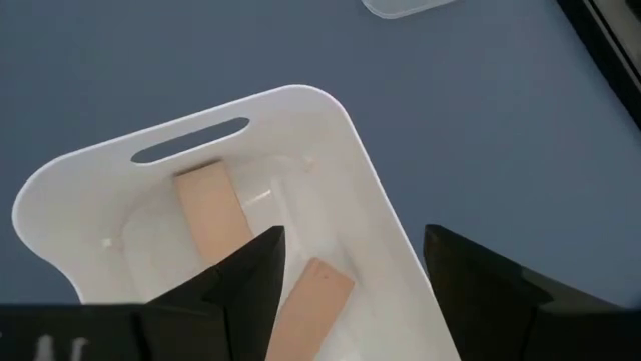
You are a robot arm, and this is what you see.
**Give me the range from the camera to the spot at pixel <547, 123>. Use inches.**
11.3

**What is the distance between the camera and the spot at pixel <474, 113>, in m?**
0.272

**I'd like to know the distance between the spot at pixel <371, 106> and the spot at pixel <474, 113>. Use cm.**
9.3

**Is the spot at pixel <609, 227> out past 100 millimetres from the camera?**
yes

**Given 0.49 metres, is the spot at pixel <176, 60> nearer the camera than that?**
yes

